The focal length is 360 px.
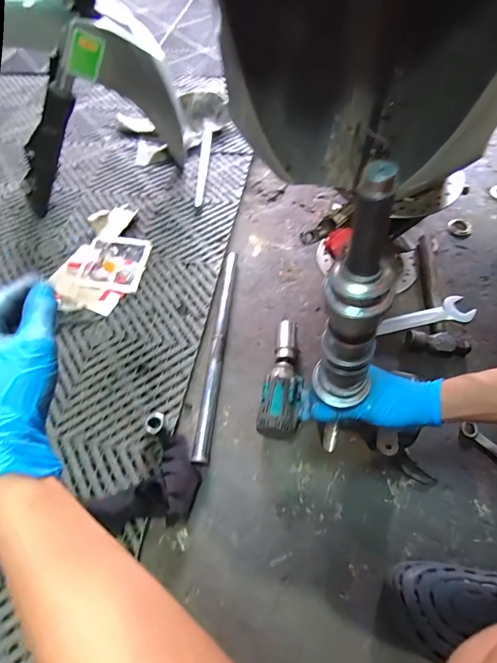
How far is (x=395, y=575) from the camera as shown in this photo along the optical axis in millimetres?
462

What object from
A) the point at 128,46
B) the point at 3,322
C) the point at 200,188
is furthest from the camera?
the point at 200,188

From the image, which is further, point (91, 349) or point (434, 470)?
point (91, 349)

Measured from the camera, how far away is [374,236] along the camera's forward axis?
0.715 ft

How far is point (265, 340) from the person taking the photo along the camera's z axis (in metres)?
0.71

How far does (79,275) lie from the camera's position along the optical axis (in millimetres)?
772

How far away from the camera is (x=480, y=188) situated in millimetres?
871

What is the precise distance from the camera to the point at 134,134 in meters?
1.05

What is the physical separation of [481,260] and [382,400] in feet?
1.88

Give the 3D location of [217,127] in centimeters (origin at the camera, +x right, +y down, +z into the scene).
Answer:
(-9.0, -58.4, 102.8)

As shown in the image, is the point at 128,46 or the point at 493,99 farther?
the point at 128,46

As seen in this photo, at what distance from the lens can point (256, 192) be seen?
0.93 metres

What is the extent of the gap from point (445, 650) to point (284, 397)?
1.176 ft

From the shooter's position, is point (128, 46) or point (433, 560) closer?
point (433, 560)

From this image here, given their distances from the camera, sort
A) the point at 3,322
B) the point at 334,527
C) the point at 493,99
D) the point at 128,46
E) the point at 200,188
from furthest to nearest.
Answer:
the point at 200,188 > the point at 128,46 > the point at 334,527 > the point at 493,99 > the point at 3,322

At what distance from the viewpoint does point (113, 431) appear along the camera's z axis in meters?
0.61

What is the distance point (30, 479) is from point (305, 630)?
0.46 metres

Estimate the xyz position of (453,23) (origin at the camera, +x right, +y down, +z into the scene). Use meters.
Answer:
(0.239, -0.360, 0.420)

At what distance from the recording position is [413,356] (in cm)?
66.9

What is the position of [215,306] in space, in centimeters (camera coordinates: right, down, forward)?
(-6.8, -5.1, 73.6)

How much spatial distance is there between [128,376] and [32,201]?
53.4 centimetres

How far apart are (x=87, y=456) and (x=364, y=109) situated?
2.211 feet

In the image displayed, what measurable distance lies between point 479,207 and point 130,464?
3.077 feet
